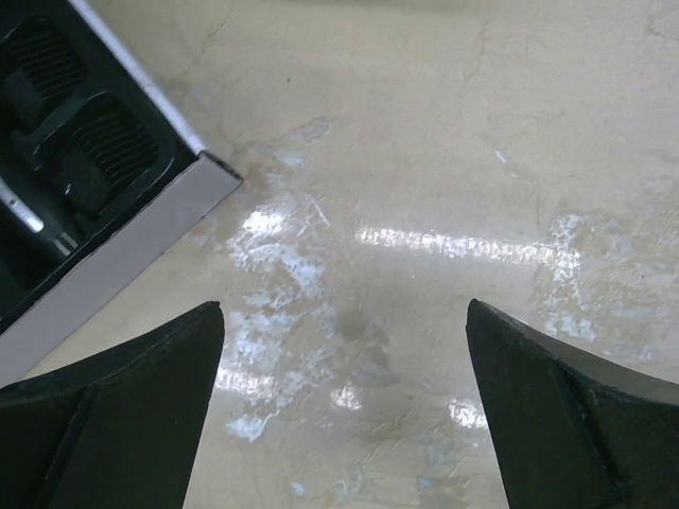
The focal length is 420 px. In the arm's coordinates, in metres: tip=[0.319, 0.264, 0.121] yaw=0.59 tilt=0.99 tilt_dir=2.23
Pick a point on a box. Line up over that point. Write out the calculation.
Box: pixel (107, 174)
Where the gripper would land: (364, 310)
Gap right in the image: about -0.132 m
Gap up in the image: about 0.071 m
Image right, in the arm's axes = (cos(yaw), sin(yaw)) = (cos(0.59), sin(0.59)) = (0.831, 0.556)
Image up, in the arm's axes = (-sin(yaw), cos(yaw)) = (-0.556, 0.831)
Move = gap right * image right + gap up * image up = -0.132 * (0.831, 0.556) + 0.071 * (-0.556, 0.831) = (-0.149, -0.014) m
Target = tip + move = (0.319, 0.264) + (-0.149, -0.014) = (0.170, 0.250) m
Length of the move = sqrt((-0.149)^2 + (-0.014)^2) = 0.150 m
Lined up before the move (within 0.02 m)? 0.150 >= 0.02, so no
